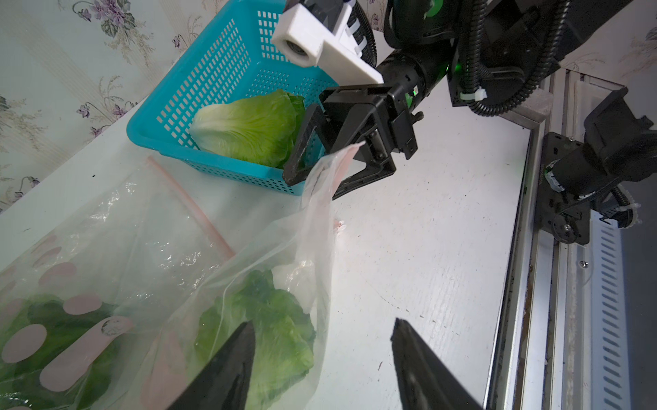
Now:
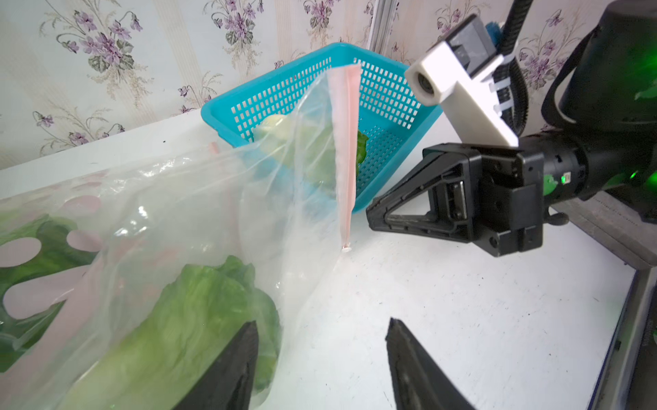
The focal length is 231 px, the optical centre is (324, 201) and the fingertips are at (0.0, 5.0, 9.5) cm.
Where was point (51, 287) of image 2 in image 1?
[79, 354]
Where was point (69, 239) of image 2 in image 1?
[67, 309]
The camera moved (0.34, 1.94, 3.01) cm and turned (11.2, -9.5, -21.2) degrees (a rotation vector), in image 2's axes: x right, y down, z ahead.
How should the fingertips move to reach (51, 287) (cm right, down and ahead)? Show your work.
Match in image 1: (79, 354)
Lens distortion: small, but non-square pixels can throw off triangulation
Depth by eye ≈ 17.6 cm
Right of the camera ≈ -20.9 cm
Down from the camera ≈ 6.2 cm
From the fingertips = (right, down, depth) − fingertips = (-20.9, 6.2, 17.6) − (0.0, 5.0, 9.5) = (-20.9, 1.2, 8.1) cm
Would the fingertips close on that exact spot? no
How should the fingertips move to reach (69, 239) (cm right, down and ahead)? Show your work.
Match in image 1: (67, 309)
Lens distortion: small, but non-square pixels can throw off triangulation
Depth by eye ≈ 21.4 cm
Right of the camera ≈ -23.8 cm
Down from the camera ≈ 3.3 cm
From the fingertips = (right, down, depth) − fingertips = (-23.8, 3.3, 21.4) − (0.0, 5.0, 9.5) = (-23.8, -1.7, 11.9) cm
Would the fingertips close on that exact spot? no
